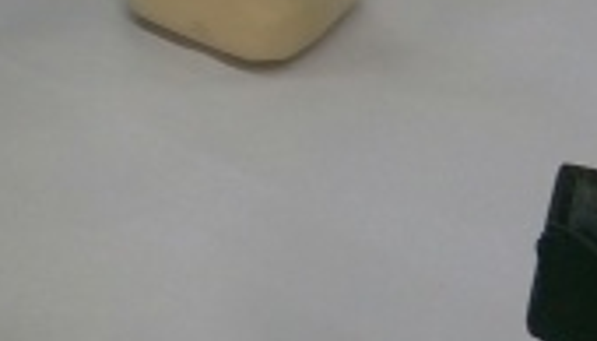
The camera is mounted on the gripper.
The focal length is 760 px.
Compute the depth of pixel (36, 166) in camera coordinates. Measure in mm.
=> Around 242 mm.
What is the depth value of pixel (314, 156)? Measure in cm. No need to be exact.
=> 26 cm.
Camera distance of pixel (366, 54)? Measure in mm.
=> It's roughly 308 mm from the lens.
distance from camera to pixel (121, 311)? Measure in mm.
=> Roughly 207 mm.
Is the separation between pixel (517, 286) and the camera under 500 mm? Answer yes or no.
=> yes
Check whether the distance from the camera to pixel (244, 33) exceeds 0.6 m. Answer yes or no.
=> no
